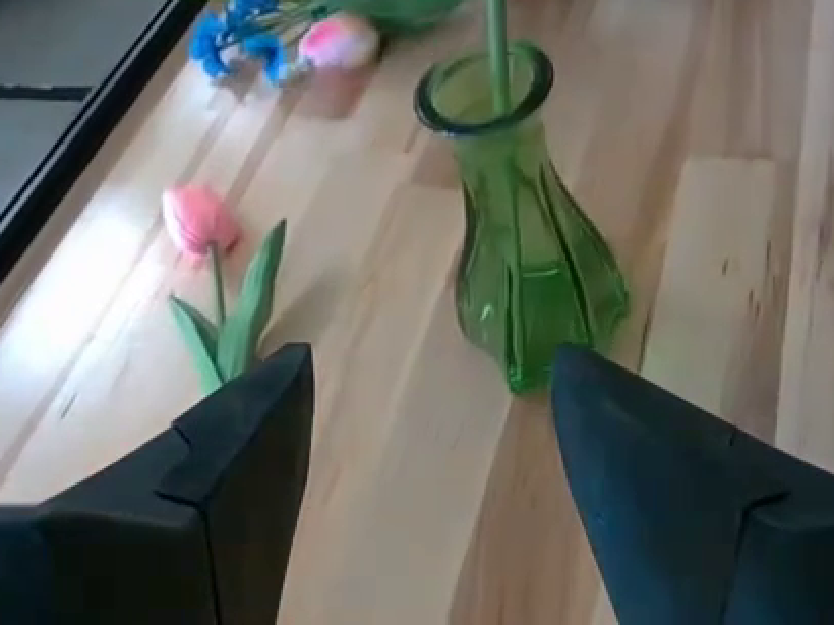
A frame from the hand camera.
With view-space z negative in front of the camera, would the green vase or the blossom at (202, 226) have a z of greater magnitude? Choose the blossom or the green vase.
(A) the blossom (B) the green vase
(A) the blossom
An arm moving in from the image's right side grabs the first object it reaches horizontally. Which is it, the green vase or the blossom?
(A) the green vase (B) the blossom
(A) the green vase
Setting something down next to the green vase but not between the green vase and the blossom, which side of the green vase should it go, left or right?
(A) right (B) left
(A) right
